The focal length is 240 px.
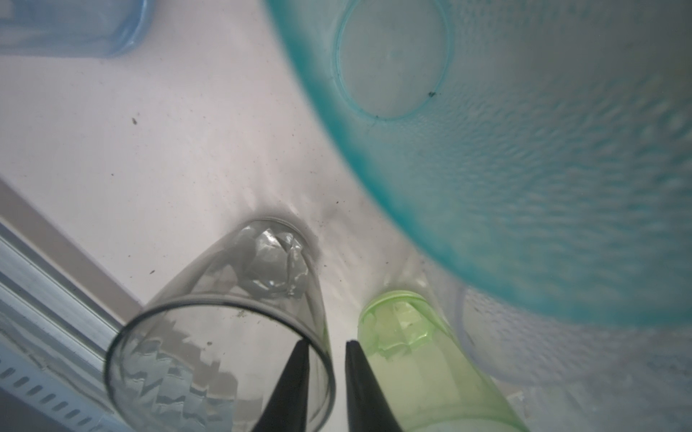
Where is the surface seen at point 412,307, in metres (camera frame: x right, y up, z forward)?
(0.051, -0.053, 0.151)

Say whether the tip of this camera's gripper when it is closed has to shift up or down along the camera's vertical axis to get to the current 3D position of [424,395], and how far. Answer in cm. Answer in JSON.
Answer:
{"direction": "down", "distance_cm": 1.9}

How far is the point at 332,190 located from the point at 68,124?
136 millimetres

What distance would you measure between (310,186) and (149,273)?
11.5 cm

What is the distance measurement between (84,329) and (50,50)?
16.6cm

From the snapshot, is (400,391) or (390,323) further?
(390,323)

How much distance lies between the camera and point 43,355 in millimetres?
179

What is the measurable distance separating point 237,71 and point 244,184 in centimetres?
5.2

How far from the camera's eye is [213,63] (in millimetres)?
114

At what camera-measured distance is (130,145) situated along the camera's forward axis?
0.12 m

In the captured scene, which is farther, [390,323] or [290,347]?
[390,323]

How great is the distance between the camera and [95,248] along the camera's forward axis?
146 millimetres

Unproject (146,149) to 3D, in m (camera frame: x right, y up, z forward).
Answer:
(-0.096, 0.032, 0.126)

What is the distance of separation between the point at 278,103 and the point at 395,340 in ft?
0.43

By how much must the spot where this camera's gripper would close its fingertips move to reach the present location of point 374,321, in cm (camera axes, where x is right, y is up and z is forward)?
(2.7, -1.1, 5.6)

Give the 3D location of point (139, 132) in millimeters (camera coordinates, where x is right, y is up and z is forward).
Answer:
(-97, 40, 123)

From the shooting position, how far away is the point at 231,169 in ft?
0.43

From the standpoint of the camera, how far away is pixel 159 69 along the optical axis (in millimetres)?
114

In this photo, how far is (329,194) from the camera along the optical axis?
0.14 metres

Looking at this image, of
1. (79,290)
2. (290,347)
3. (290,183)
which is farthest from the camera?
(79,290)

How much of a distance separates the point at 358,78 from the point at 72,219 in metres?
0.17

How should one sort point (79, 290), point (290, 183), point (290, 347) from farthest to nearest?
point (79, 290), point (290, 183), point (290, 347)

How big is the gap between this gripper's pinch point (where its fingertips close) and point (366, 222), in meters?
0.07

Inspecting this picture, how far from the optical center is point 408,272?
0.528 ft

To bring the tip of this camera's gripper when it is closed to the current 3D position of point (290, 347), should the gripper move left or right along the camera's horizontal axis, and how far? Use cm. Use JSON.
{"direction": "left", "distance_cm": 1.8}

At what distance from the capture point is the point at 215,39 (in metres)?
0.11

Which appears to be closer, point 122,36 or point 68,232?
point 122,36
